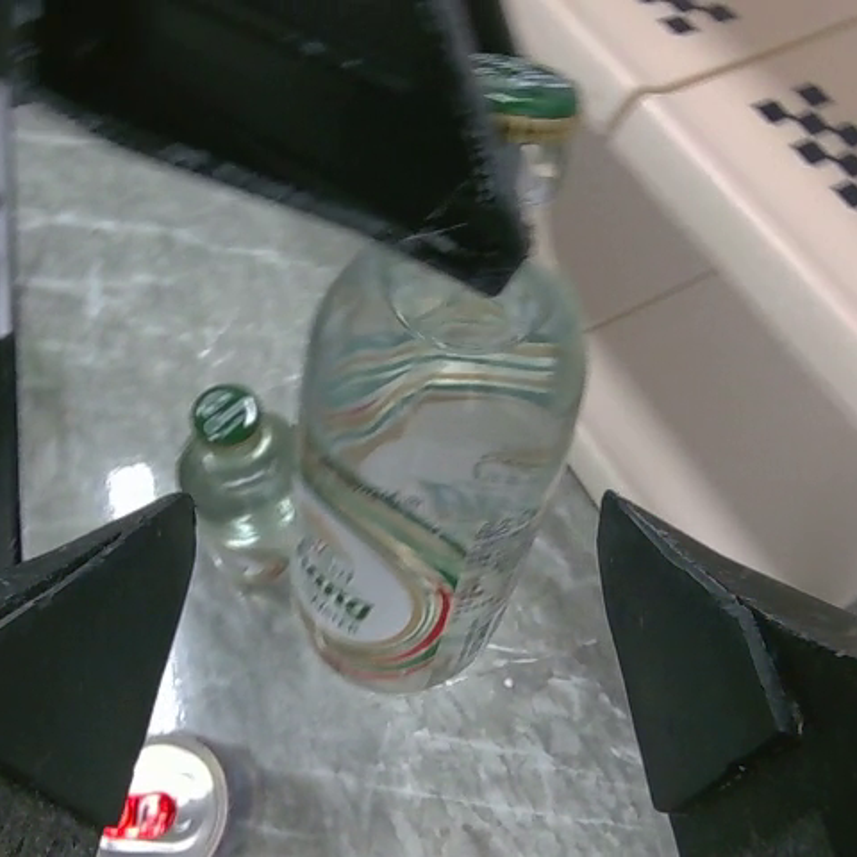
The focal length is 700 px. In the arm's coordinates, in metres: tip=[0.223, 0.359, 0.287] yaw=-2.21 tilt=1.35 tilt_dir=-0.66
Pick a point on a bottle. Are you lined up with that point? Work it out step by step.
Bottle: at (441, 393)
Spot straight below the gripper: (391, 511)
Gap right in the picture ≈ 0.007 m
Gap up in the picture ≈ 0.015 m
Picture right, in the arm's axes = (cos(yaw), sin(yaw)) = (cos(-2.21), sin(-2.21)) = (-0.597, -0.803)
Picture up, in the arm's axes = (-sin(yaw), cos(yaw)) = (0.803, -0.597)
Move = gap right * picture right + gap up * picture up = 0.007 * (-0.597, -0.803) + 0.015 * (0.803, -0.597) = (0.008, -0.015) m
Target = tip + move = (0.223, 0.359) + (0.008, -0.015) = (0.231, 0.344) m
Distance to move = sqrt(0.008^2 + (-0.015)^2) = 0.017 m
Lined up (within 0.02 m)? 0.017 < 0.02, so yes
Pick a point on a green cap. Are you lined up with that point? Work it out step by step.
Green cap: at (227, 411)
Spot straight below the gripper: (391, 511)
Gap right in the picture ≈ -0.061 m
Gap up in the picture ≈ 0.078 m
Picture right, in the arm's axes = (cos(yaw), sin(yaw)) = (cos(-2.21), sin(-2.21)) = (-0.597, -0.803)
Picture up, in the arm's axes = (-sin(yaw), cos(yaw)) = (0.803, -0.597)
Move = gap right * picture right + gap up * picture up = -0.061 * (-0.597, -0.803) + 0.078 * (0.803, -0.597) = (0.099, 0.002) m
Target = tip + move = (0.223, 0.359) + (0.099, 0.002) = (0.322, 0.361) m
Distance to move = sqrt(0.099^2 + 0.002^2) = 0.099 m
Lined up (within 0.02 m)? 0.099 >= 0.02, so no
